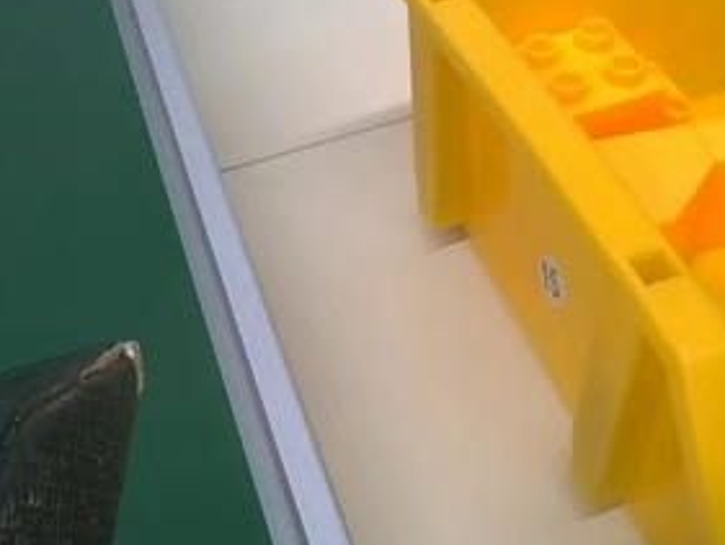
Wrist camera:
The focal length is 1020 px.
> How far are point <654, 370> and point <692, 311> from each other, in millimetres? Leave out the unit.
18
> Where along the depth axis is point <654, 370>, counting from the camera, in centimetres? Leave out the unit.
16.6
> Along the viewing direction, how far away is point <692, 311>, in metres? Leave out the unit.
0.151
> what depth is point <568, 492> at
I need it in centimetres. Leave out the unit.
21.6
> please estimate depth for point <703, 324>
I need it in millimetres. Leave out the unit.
150
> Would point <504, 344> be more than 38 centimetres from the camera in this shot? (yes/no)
no
